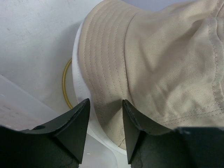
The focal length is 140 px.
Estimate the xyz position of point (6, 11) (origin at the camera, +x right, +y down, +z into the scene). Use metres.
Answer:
(-0.144, -0.103, 0.188)

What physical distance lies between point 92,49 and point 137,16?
0.211 feet

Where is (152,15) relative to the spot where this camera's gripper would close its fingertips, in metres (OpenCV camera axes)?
(0.051, -0.096, 0.003)

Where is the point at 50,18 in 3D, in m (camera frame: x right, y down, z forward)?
(-0.106, -0.118, 0.239)

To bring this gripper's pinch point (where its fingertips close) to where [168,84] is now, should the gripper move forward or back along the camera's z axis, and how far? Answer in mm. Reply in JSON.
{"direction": "back", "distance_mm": 27}

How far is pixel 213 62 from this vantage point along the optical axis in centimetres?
10.6

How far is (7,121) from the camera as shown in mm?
124

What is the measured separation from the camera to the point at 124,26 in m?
0.149

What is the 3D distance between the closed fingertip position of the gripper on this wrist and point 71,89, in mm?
134

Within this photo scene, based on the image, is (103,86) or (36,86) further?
(36,86)

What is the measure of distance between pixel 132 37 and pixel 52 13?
0.181m

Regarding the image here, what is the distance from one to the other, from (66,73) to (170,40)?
0.618 ft

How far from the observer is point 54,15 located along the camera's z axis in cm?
24.5

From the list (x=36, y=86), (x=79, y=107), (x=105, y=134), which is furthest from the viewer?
(x=36, y=86)

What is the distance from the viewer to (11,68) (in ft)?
0.615

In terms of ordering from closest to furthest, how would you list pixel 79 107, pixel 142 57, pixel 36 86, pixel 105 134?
pixel 79 107
pixel 142 57
pixel 105 134
pixel 36 86

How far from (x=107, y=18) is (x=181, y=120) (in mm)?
134

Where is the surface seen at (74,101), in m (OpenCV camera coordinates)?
(-0.071, 0.030, 0.267)

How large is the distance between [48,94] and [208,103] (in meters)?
0.216

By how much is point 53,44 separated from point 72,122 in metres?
0.197

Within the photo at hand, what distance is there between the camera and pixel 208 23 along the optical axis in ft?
0.387

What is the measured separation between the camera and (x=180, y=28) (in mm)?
127

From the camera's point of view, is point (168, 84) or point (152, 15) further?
point (152, 15)

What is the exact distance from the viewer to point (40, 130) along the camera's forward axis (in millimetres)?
66

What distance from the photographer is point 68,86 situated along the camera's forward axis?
0.257 meters

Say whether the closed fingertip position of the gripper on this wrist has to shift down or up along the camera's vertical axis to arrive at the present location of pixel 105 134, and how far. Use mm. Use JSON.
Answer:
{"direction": "down", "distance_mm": 38}
